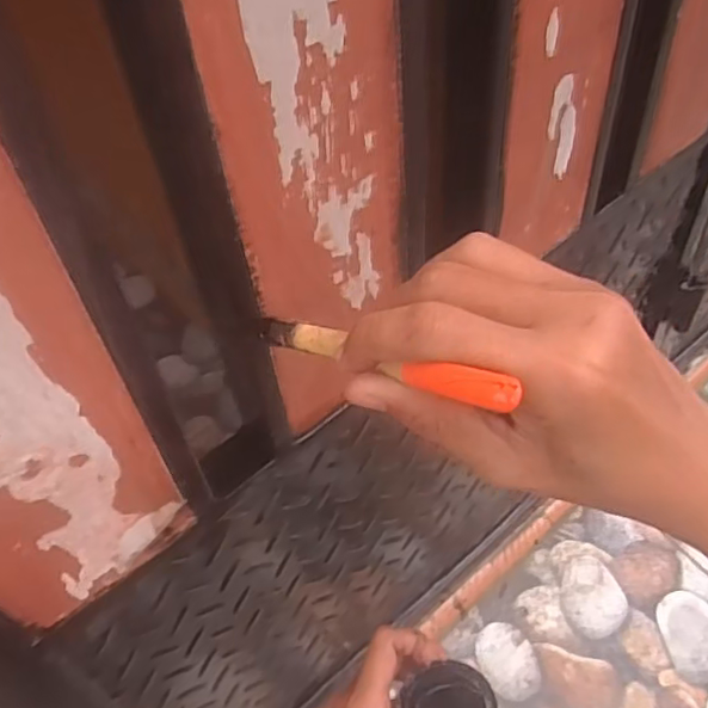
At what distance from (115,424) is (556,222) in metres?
0.330

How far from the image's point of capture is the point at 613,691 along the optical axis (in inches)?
30.90

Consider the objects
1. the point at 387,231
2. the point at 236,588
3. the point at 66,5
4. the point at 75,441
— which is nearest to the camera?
the point at 66,5

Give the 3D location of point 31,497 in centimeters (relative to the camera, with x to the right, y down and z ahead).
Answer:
(-13.5, 6.0, 29.9)

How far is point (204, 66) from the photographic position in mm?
256

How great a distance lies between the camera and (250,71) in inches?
10.62

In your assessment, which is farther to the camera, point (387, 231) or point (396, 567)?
point (396, 567)

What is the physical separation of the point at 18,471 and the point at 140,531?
8.8cm

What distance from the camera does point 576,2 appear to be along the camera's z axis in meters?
0.385

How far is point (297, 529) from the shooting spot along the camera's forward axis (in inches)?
19.93

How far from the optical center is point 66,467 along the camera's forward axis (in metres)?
0.306

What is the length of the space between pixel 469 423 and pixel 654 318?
0.664 metres

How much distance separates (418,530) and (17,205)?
507 millimetres

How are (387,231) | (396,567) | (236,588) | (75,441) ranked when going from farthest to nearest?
(396,567)
(236,588)
(387,231)
(75,441)

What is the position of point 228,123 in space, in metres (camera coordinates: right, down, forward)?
(-0.047, -0.085, 0.276)

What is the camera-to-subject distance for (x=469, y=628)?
0.808m

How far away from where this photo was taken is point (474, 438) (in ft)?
0.749

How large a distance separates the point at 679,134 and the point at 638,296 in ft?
0.717

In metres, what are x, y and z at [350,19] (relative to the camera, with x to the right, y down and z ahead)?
(-0.001, -0.129, 0.289)

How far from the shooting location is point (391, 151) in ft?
1.125

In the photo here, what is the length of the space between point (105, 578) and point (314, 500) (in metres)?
0.173

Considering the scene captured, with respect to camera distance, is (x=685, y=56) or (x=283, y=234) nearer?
(x=283, y=234)

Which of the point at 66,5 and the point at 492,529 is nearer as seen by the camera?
the point at 66,5
